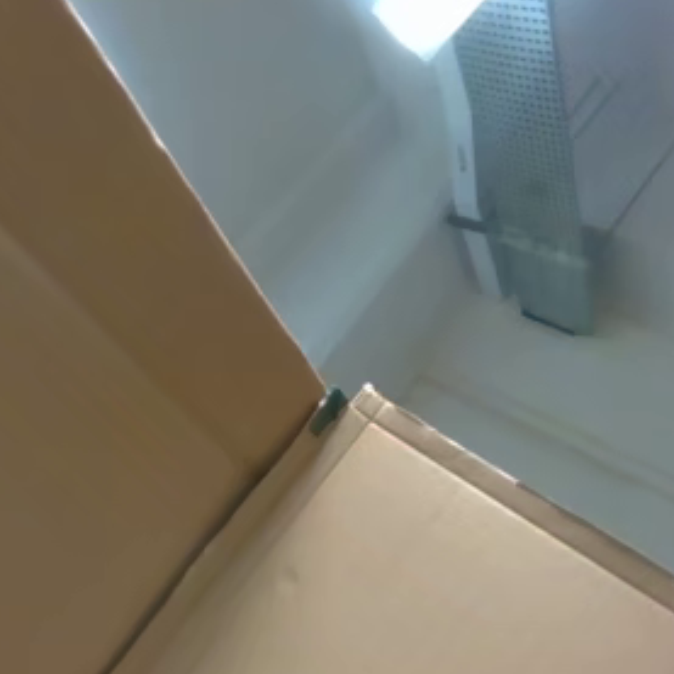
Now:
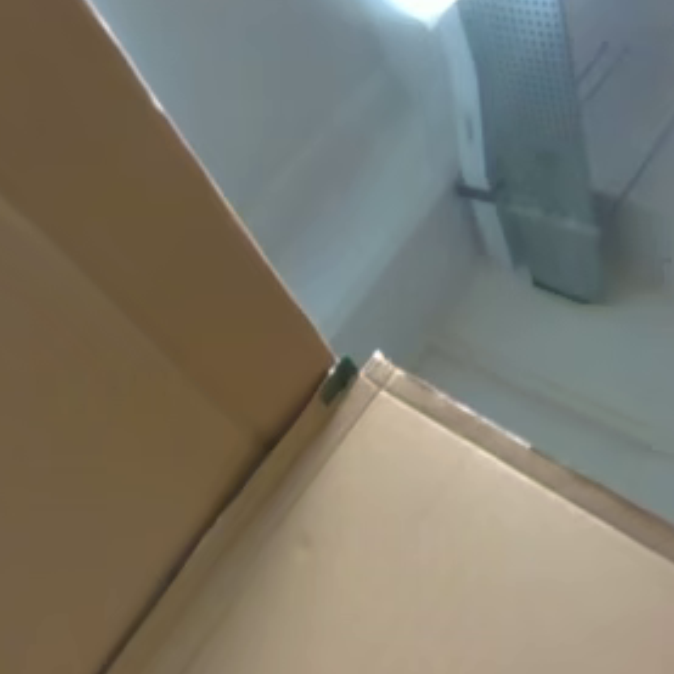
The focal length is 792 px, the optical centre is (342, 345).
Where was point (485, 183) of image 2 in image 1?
[476, 214]
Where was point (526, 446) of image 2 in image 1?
[513, 481]
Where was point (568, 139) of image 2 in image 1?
[559, 173]
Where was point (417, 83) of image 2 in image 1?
[411, 114]
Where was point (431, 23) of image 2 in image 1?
[427, 56]
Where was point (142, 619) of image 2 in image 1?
[126, 648]
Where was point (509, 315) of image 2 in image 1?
[498, 344]
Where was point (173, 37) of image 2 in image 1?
[172, 64]
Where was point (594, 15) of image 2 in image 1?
[586, 53]
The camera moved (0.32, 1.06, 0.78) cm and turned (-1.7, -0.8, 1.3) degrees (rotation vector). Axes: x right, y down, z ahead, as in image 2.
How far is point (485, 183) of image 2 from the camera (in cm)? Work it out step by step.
Match in image 1: (476, 214)
Lens distortion: small
Corrected for the turn = (476, 214) rotated by (1.7, 0.8, -1.3) degrees = (485, 186)
Parallax in y = 186 - 183 = 3 px, too small to triangulate
Depth ≈ 295.8 cm
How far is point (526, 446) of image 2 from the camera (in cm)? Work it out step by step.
Match in image 1: (513, 481)
Lens distortion: small
Corrected for the turn = (513, 481) rotated by (1.7, 0.8, -1.3) degrees = (527, 453)
Parallax in y = 453 - 446 = 7 px, too small to triangulate
Depth ≈ 93.3 cm
